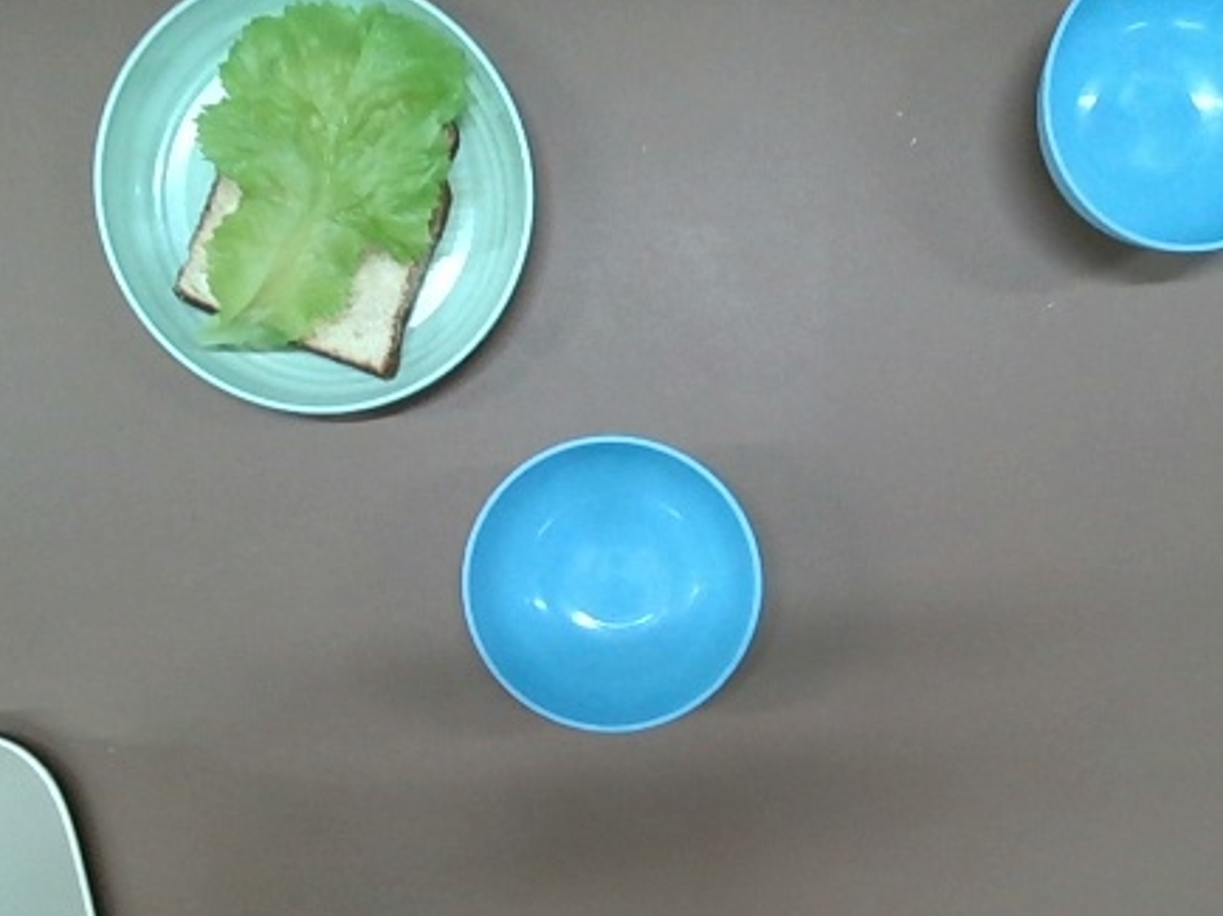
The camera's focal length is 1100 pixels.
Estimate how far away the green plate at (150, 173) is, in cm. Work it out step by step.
Real size ≈ 20.0 cm
Edge pixels: (94, 188), (534, 188)
Size in the image = 534 − 94 = 440 px
Distance from the camera = focal length × real size ÷ size in the image = 1100 × 20.0 ÷ 440 = 50.0 cm
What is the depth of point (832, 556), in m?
0.544
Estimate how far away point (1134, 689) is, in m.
0.555
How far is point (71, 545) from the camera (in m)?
0.538
